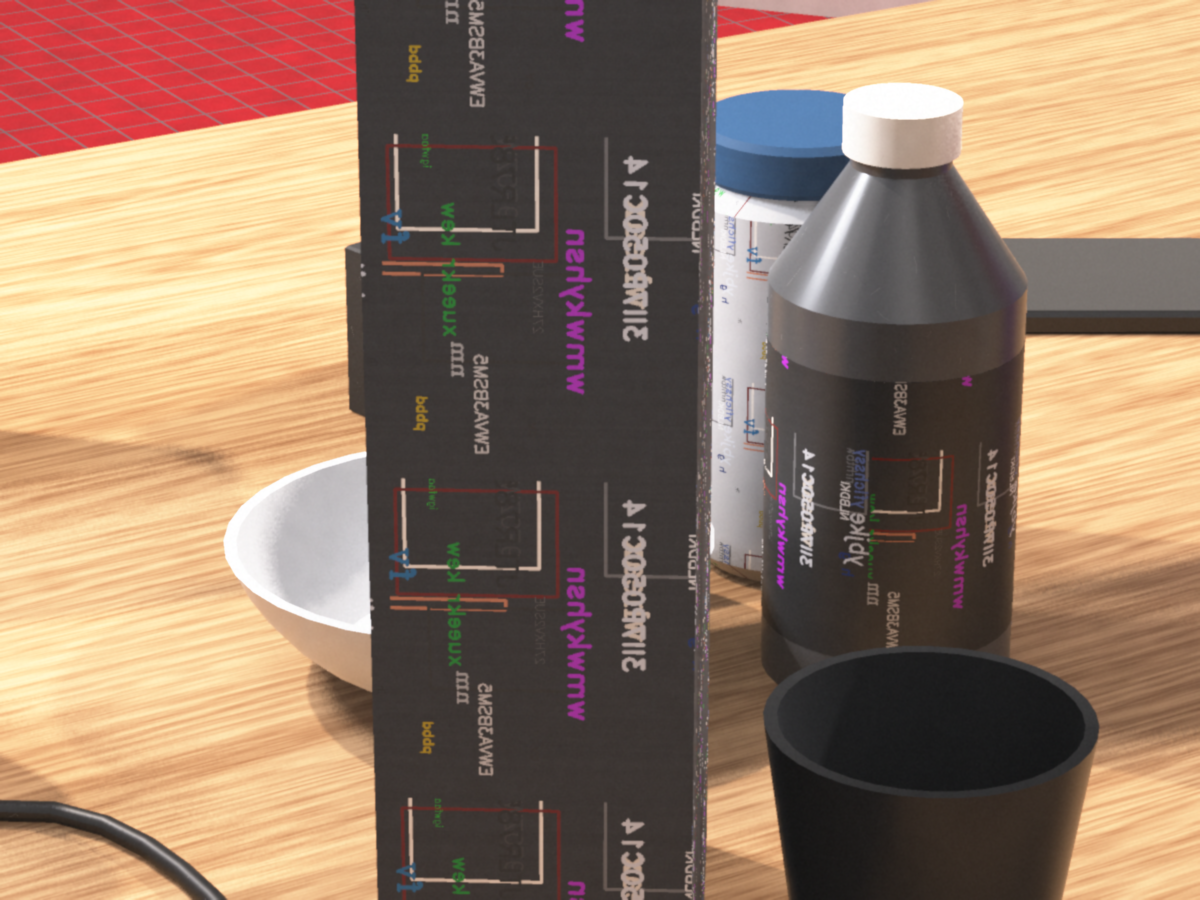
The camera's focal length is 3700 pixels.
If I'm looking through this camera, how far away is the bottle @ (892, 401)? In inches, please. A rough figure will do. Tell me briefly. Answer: 37 inches.
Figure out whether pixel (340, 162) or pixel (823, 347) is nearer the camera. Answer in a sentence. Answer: It's pixel (823, 347).
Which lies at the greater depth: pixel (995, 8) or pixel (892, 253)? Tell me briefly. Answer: Probably pixel (995, 8).
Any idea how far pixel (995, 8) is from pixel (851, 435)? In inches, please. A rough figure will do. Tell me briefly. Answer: About 27 inches.
